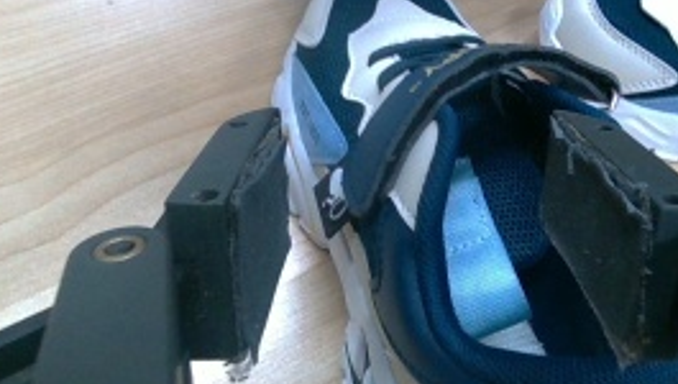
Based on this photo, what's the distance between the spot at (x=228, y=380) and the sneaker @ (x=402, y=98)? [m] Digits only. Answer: 0.110
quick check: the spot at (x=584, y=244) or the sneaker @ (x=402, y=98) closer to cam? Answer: spot at (x=584, y=244)
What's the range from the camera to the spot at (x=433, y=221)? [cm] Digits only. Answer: 13.0
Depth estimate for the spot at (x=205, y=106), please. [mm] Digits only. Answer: 237
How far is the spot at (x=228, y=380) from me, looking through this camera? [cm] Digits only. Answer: 18.9
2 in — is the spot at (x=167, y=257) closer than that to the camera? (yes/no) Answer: no
